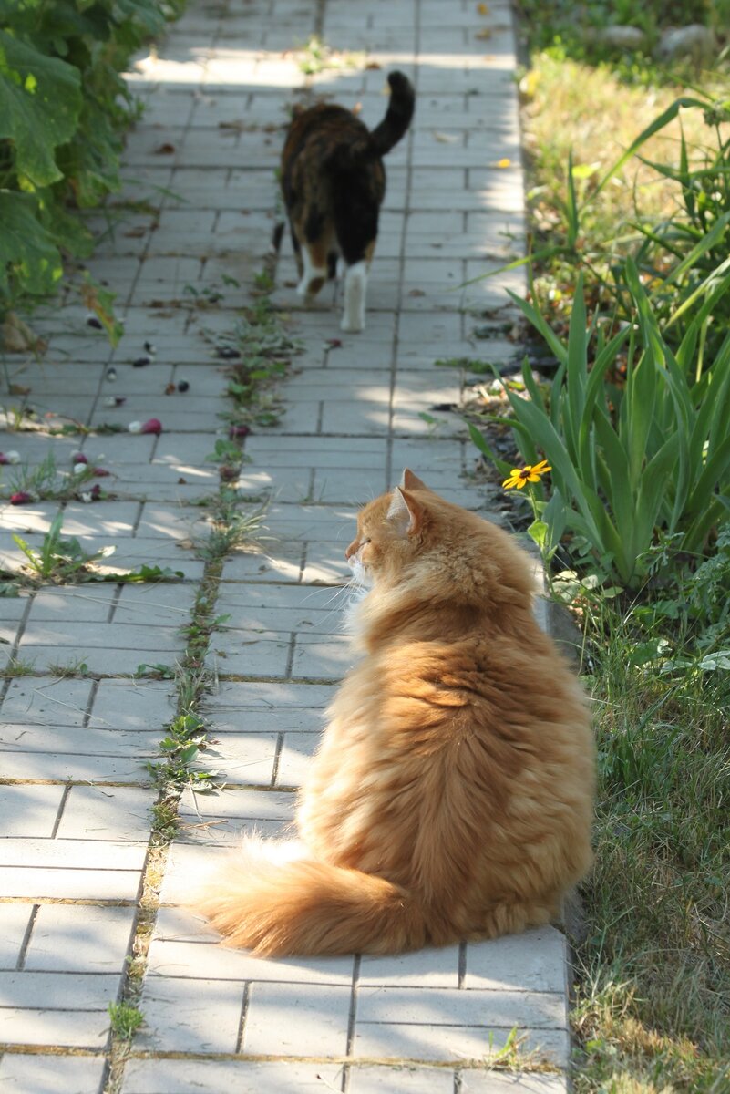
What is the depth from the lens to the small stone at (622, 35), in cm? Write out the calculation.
Edges: (594, 34), (644, 38)
Real span across the view ≈ 35.2 cm
Span in the image = √((644 − 594)² + (38 − 34)²) = 50 px
Focal length ≈ 2560 px
Distance = focal length × real span / span in the image = 2560 × 35.2 / 50 = 1802.2 cm
